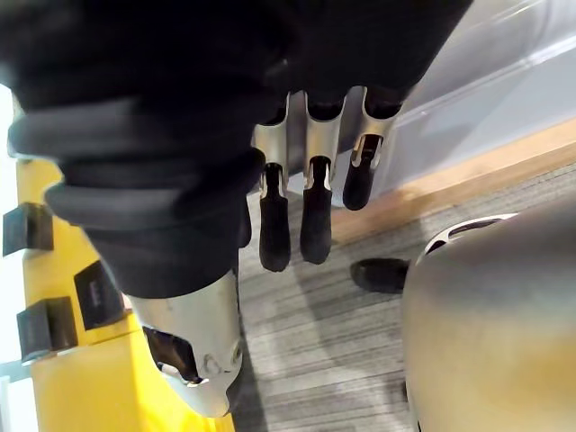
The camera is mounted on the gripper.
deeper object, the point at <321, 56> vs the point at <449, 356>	The point at <449, 356>
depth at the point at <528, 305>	8.1 cm
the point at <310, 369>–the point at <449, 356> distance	57.7 cm
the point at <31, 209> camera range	63.4 cm
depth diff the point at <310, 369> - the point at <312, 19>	55.8 cm
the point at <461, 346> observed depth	9.6 cm
